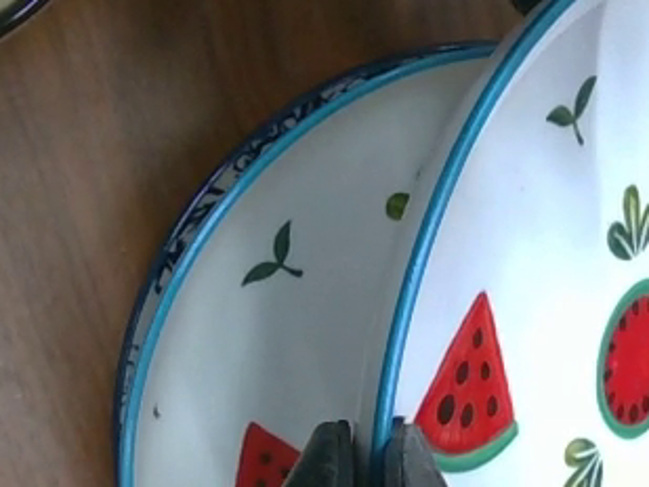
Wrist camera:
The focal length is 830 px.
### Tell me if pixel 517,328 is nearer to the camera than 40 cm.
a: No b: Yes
b: Yes

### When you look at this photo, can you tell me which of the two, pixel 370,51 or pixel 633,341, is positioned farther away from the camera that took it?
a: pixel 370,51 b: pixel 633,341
a: pixel 370,51

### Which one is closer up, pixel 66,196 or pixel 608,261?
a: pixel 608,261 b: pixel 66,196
a: pixel 608,261

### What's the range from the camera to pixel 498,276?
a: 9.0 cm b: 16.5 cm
b: 16.5 cm

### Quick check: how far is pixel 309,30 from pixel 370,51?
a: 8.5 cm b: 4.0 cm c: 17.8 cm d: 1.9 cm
d: 1.9 cm

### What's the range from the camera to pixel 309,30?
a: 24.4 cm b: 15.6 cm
a: 24.4 cm

